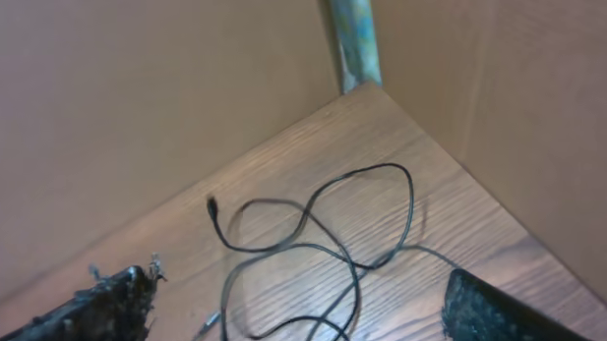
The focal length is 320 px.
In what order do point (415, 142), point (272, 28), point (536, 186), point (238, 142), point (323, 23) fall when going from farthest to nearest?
point (238, 142) > point (415, 142) > point (323, 23) > point (272, 28) > point (536, 186)

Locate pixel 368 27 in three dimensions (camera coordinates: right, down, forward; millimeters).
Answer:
(107, -238, 523)

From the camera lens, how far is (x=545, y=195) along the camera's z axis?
1.159ft

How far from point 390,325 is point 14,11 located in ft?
1.81

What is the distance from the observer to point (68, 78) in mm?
388

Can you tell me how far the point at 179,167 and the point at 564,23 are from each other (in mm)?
544

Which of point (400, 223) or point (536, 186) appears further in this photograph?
point (400, 223)

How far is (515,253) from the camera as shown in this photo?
1.352 feet

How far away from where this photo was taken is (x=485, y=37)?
0.31 metres

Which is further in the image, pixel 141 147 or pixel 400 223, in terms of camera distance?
pixel 141 147

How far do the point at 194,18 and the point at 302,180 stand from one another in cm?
29.5

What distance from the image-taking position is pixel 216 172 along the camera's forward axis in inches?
24.39

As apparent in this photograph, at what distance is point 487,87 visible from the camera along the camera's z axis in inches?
13.73

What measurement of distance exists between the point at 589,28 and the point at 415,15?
0.21 meters

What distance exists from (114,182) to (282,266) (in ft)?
1.03

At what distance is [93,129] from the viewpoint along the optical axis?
449 millimetres

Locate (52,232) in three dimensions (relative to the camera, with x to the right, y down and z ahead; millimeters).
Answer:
(-433, 107, 546)

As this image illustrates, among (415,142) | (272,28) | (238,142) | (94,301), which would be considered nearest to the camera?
(94,301)

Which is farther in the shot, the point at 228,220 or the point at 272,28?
the point at 228,220

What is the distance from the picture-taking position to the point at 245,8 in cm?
42.2

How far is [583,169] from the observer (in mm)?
290

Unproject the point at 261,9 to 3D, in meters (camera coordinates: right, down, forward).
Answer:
(-0.058, -0.221, 0.433)

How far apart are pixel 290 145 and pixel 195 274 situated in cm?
27.7
